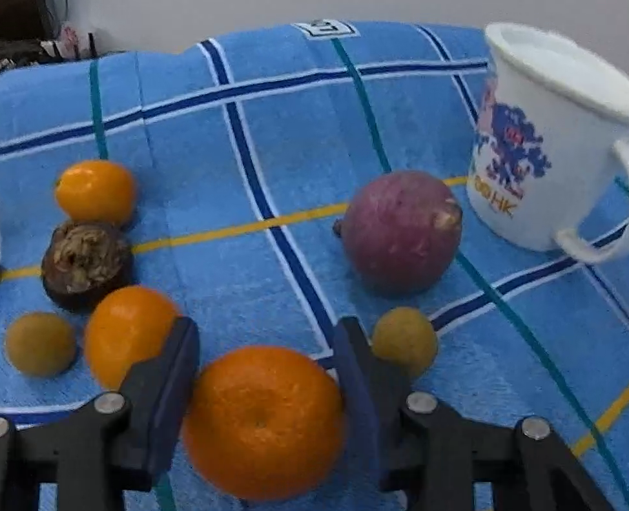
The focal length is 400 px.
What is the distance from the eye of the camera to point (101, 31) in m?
1.191

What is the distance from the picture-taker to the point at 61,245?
14.3 centimetres

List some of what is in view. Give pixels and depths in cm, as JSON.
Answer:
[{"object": "white lidded mug", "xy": [551, 149], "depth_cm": 15.0}, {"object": "round purple fruit", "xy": [402, 239], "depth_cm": 14.1}, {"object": "blue checked cloth", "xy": [212, 149], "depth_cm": 20.2}, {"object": "large orange", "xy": [265, 424], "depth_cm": 9.6}, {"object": "dark wrinkled fruit", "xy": [87, 263], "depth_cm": 14.2}]

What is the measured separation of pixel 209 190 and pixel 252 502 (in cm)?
15.3

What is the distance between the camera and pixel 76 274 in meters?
0.139

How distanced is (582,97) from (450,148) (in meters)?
0.119

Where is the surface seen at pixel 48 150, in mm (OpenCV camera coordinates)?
(-147, -57, 178)

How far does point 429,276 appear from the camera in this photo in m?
0.150

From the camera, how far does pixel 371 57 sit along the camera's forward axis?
0.228 meters

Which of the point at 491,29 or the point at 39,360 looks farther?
the point at 491,29

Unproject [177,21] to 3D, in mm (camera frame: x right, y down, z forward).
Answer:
(-444, -791, 1111)

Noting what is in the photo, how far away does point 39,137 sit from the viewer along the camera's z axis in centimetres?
17.7

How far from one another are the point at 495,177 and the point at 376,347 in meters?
0.112

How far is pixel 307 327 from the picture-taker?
157mm

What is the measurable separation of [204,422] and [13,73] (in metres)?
0.244

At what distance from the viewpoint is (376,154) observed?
8.94 inches

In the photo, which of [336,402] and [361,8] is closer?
[336,402]
